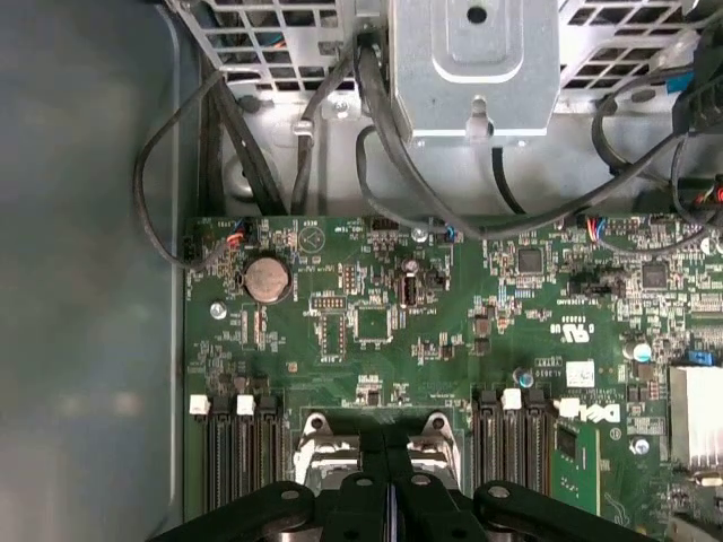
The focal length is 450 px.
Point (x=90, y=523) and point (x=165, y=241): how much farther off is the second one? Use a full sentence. Taking point (x=90, y=523) as the reference, point (x=165, y=241) is farther away by 5.4 centimetres.
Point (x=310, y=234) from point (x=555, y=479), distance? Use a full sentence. In the real scene, point (x=310, y=234) and point (x=555, y=479) are separated by 15.6 centimetres, point to point.
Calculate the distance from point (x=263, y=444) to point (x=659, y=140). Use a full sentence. The vector from point (x=263, y=444) to point (x=659, y=140) has a length of 24.6 centimetres.
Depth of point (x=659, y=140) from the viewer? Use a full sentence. In camera coordinates, point (x=659, y=140) has a depth of 22.5 centimetres.
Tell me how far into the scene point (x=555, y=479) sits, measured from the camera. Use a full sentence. The distance from the camera to point (x=555, y=479) comes out to 19.6 centimetres.
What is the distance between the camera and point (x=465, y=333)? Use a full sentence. The estimated depth of point (x=465, y=333) from the camera is 20.8 centimetres.
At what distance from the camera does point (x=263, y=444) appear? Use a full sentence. From the viewpoint of this photo, point (x=263, y=444) is 20.6 centimetres away.
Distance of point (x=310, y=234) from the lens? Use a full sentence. The estimated depth of point (x=310, y=234) from the camera is 21.1 centimetres.
